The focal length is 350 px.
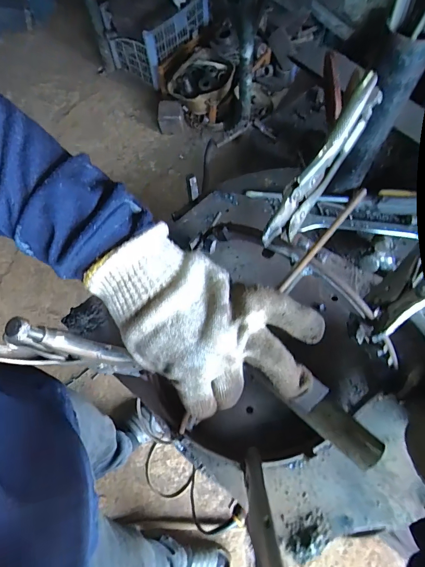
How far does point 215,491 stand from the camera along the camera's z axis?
3.505 feet

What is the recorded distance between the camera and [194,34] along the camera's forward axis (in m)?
1.683

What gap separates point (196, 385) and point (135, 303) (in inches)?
2.77

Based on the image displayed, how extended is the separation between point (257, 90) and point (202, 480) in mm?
1592

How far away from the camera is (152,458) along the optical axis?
3.598ft

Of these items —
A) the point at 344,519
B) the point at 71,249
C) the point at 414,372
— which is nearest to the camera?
the point at 71,249

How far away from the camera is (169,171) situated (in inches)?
60.62

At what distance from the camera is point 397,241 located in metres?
0.466

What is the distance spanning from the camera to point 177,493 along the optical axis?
106.4 centimetres

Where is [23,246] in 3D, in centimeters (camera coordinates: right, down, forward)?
(-13.2, -2.6, 24.2)

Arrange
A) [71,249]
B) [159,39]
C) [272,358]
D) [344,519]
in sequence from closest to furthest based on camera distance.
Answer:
1. [71,249]
2. [272,358]
3. [344,519]
4. [159,39]

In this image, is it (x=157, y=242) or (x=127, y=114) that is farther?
(x=127, y=114)

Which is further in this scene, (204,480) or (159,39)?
(159,39)

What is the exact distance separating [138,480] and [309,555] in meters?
0.917

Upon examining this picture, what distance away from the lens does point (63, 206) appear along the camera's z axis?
223 millimetres

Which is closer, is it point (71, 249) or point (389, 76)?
point (71, 249)

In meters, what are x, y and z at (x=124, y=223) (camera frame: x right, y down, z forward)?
(-0.060, -0.041, 0.237)

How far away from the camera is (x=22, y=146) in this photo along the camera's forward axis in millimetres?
223

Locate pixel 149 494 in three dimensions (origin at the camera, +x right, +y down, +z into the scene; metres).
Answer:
(-0.194, 0.647, 1.065)

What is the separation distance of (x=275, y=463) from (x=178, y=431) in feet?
0.321

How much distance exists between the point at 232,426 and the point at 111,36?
6.125 feet

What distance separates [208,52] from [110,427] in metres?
1.600

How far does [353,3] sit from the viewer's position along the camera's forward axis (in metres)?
1.813
